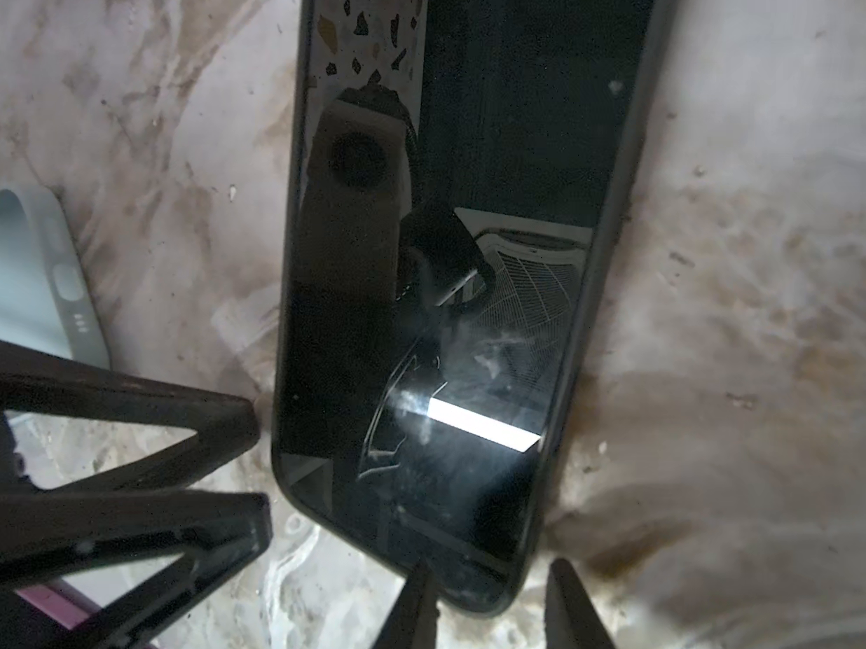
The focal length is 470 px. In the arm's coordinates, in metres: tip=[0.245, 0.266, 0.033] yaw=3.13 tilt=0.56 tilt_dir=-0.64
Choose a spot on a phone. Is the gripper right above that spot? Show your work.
Phone: pixel (485, 33)
Where the gripper would land: (509, 555)
Gap right in the image ≈ -0.007 m
Gap up in the image ≈ 0.102 m
Image right, in the arm's axes = (cos(yaw), sin(yaw)) = (cos(3.13), sin(3.13)) = (-1.000, 0.012)
Image up, in the arm's axes = (-sin(yaw), cos(yaw)) = (-0.012, -1.000)
Move = gap right × image right + gap up × image up = -0.007 × (-1.000, 0.012) + 0.102 × (-0.012, -1.000) = (0.006, -0.102) m
New position = tip + move = (0.245, 0.266) + (0.006, -0.102) = (0.251, 0.164) m
Length of the move = √(0.006² + (-0.102)²) = 0.102 m
Lined up (within 0.02 m)? 0.102 ≥ 0.02, so no
